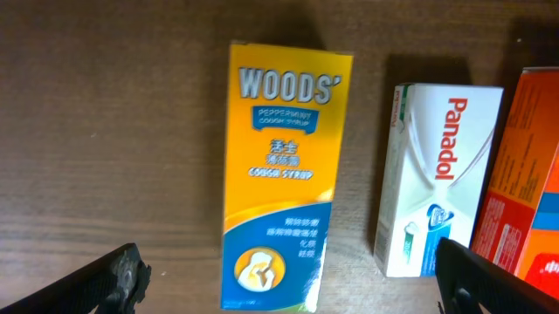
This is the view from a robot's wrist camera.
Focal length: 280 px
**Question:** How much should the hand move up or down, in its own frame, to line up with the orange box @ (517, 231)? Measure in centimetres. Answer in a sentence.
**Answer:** The up/down offset of the orange box @ (517, 231) from the tool axis, in the tool frame, is 4.0 centimetres down.

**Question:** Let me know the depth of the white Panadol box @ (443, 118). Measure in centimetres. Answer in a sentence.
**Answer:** The camera's distance to the white Panadol box @ (443, 118) comes out to 15.8 centimetres.

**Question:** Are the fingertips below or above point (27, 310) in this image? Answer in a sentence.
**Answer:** The fingertips appear above point (27, 310) in the image.

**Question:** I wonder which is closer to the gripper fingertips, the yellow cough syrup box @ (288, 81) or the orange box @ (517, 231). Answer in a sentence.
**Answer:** Measured against the yellow cough syrup box @ (288, 81) and the orange box @ (517, 231), the gripper tips sit closer to the yellow cough syrup box.

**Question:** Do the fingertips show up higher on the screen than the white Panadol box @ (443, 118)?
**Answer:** No.

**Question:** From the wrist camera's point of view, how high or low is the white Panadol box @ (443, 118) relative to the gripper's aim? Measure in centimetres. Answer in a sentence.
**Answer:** In the gripper frame, the vertical correction needed to align with the white Panadol box @ (443, 118) is 2.5 centimetres up.

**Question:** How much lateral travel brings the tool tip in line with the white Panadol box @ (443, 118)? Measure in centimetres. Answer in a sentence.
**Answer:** Relative to the jaws, the side-to-side position of the white Panadol box @ (443, 118) is 9.3 centimetres right.

